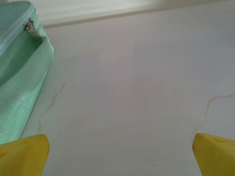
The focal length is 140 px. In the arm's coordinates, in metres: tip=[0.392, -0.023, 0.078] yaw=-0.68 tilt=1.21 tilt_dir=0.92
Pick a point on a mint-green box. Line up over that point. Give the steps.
Mint-green box: pixel (18, 81)
Where the gripper would land: (125, 168)
Error right in the picture ≈ -0.123 m
Error up in the picture ≈ 0.084 m
Picture right, in the arm's axes = (cos(yaw), sin(yaw)) = (cos(-0.68), sin(-0.68)) = (0.778, -0.629)
Picture up, in the arm's axes = (-sin(yaw), cos(yaw)) = (0.629, 0.778)
Move = error right * picture right + error up * picture up = -0.123 * (0.778, -0.629) + 0.084 * (0.629, 0.778) = (-0.043, 0.143) m
Target = tip + move = (0.392, -0.023) + (-0.043, 0.143) = (0.349, 0.120) m
Length of the move = sqrt((-0.043)^2 + 0.143^2) = 0.149 m
Already lined up (within 0.02 m)? 0.149 >= 0.02, so no
